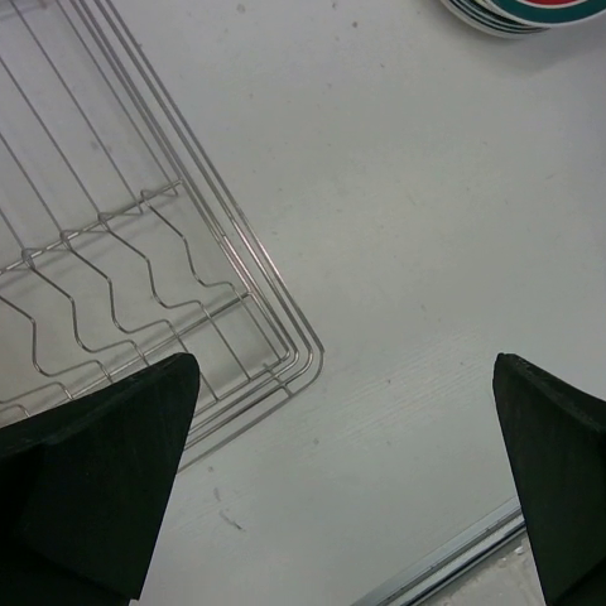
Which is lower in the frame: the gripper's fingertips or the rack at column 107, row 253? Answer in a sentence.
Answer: In the frame, the gripper's fingertips appear lower than the rack at column 107, row 253.
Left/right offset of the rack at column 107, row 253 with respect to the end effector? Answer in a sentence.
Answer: In the left-right direction, the rack at column 107, row 253 is displaced from the claw by 20.6 cm left.
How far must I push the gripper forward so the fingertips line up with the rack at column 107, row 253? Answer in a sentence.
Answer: Ignoring sideways offset, the rack at column 107, row 253 is ahead of the fingertips along the approach axis by 21.2 cm.
